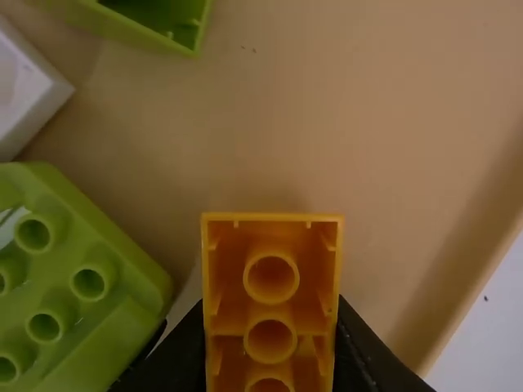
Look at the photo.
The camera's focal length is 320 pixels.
forward gap from fingertips along the gripper's axis to the white block at pixel x=33, y=89: 9 millimeters
distance, fingertips to the bright green block at pixel x=86, y=298: 50 millimeters
the orange block at pixel x=273, y=265 range from camera: 82 millimeters
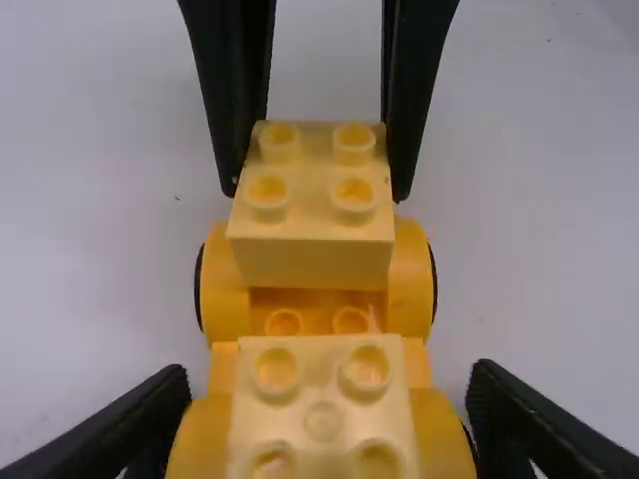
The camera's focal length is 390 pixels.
distance, fingertips to the yellow block at pixel x=312, y=222: 44 millimeters
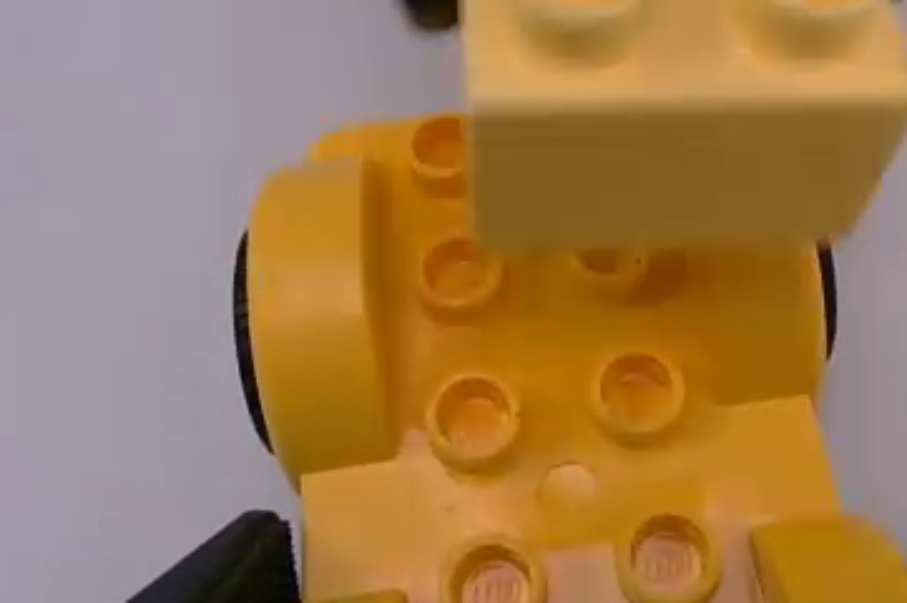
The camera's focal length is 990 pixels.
distance, fingertips to the block at pixel x=692, y=74: 53 millimeters
